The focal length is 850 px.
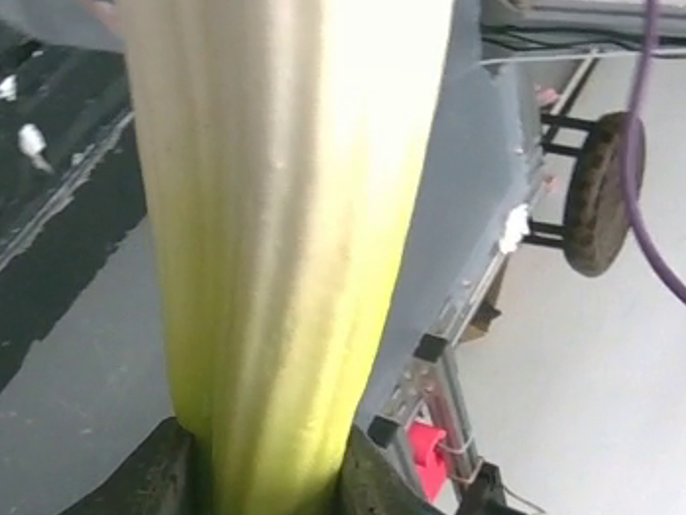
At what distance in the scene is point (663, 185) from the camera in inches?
111.33

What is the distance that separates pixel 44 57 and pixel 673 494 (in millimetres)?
2247

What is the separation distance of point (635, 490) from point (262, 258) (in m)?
2.430

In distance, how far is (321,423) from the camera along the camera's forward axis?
0.364ft

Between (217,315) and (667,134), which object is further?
(667,134)

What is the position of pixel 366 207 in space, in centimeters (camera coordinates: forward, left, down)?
(9.8, -0.2, -0.6)

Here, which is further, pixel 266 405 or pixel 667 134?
pixel 667 134

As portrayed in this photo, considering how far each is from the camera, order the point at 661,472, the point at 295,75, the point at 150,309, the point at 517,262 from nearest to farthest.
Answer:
the point at 295,75 → the point at 150,309 → the point at 661,472 → the point at 517,262

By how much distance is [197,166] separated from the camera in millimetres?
96

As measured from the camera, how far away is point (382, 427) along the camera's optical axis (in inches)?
32.70

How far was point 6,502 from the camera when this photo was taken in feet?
1.464

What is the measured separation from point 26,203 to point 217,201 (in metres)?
0.357

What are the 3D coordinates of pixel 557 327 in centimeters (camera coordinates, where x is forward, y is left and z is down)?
(264.6, -64.9, 21.7)

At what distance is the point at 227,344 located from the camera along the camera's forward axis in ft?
0.347

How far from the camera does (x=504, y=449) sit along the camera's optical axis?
2.471m

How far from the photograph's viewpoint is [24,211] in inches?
16.61

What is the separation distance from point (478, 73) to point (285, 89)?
79.4cm

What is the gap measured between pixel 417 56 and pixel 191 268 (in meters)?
0.037

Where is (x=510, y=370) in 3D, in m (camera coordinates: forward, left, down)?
(2.606, -0.501, 0.346)

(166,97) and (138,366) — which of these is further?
(138,366)

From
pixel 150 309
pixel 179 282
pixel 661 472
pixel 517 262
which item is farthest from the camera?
pixel 517 262

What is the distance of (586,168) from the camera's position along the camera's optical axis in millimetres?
1673

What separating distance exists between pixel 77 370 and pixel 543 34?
563 millimetres
